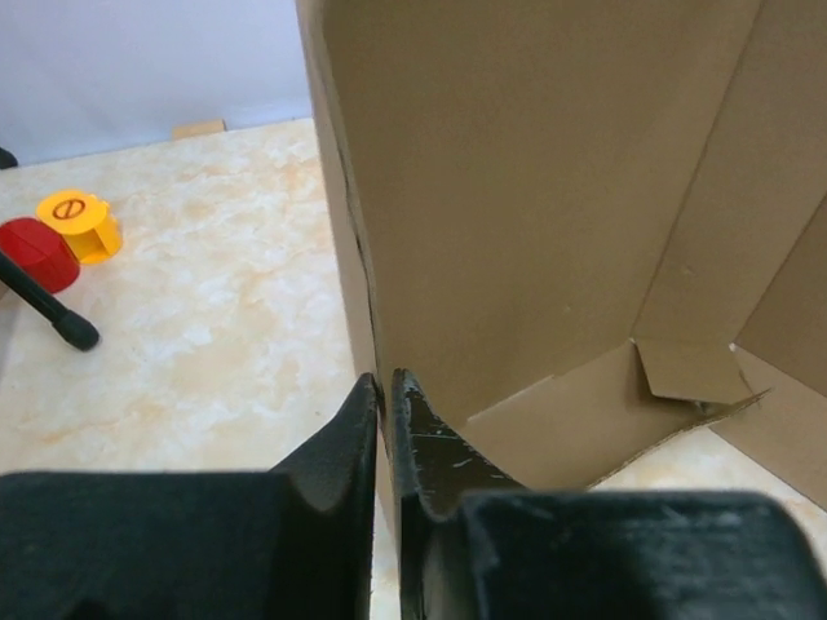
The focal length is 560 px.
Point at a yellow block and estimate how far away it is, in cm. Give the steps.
Position in the image: (71, 209)
Opposite edges: (57, 193), (113, 253)
Size in the image = √((113 - 57)² + (253 - 193)²) = 82 px
Physical size ≈ 6.6 cm
Distance from the camera = focal length · physical size / size in the image = 560 · 6.6 / 82 = 45.1 cm
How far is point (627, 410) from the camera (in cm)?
31.9
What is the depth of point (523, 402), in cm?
32.1
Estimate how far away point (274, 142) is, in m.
0.522
